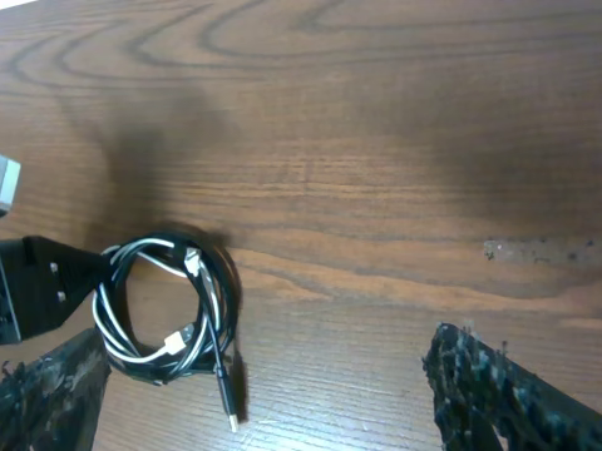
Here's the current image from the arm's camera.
How far are the point at (235, 238) and the point at (359, 388) from each other? Give it in centimeters. Answer in JSON.
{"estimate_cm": 14.7}

How far is the point at (262, 285) from me, looking through this camera? Give it in centimeters. Answer in JSON.
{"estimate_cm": 31.7}

Distance between the point at (248, 335) and the point at (299, 48) please
Give it in centimeters. Answer in JSON.
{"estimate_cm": 25.2}

the camera and the point at (248, 335) less than 80 centimetres apart? Answer in JSON.
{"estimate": true}

